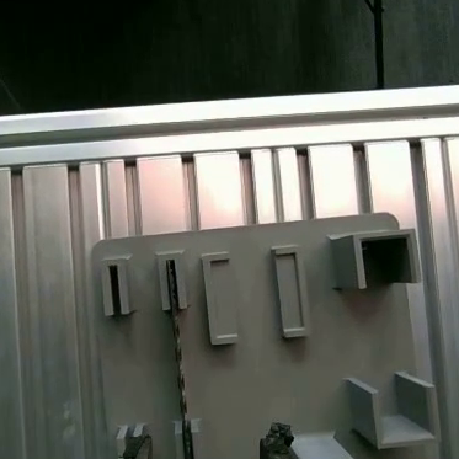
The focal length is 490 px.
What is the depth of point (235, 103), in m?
0.339
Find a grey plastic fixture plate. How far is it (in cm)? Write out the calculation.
Location: (271, 375)
Edges: (105, 394), (413, 364)
Size in the image = √((413 - 105)² + (394 - 364)²) = 309 px
Physical size ≈ 20.5 cm
Distance from the camera = focal length × physical size / size in the image = 490 × 20.5 / 309 = 32.5 cm
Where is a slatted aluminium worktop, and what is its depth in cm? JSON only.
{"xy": [1, 315], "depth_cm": 33.1}
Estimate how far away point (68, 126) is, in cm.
33.8
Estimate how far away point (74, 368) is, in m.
0.329
